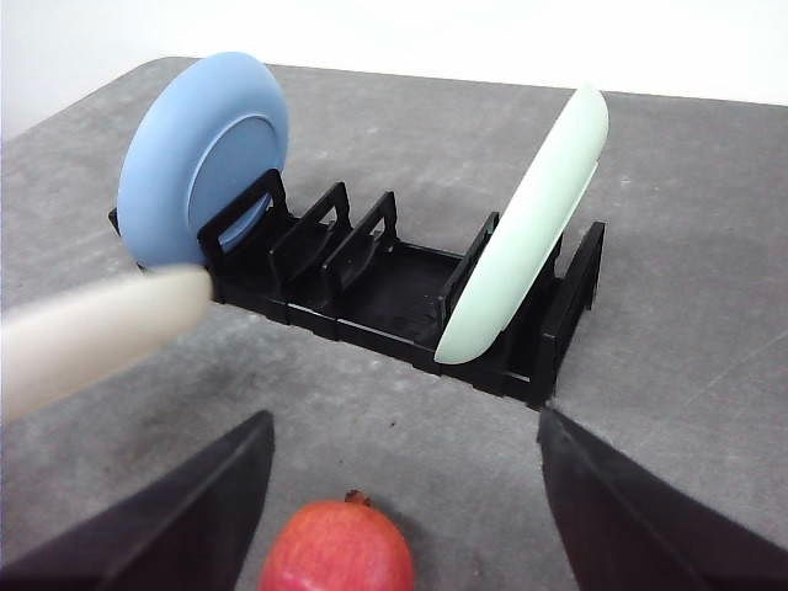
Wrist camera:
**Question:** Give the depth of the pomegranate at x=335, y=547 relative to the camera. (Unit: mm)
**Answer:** Approx. 261 millimeters.

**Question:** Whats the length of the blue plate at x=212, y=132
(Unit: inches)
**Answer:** Approx. 7.1 inches.

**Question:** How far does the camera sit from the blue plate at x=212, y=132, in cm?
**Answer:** Approx. 41.7 centimeters.

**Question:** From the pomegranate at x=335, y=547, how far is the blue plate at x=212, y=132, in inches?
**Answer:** Approx. 12.1 inches.

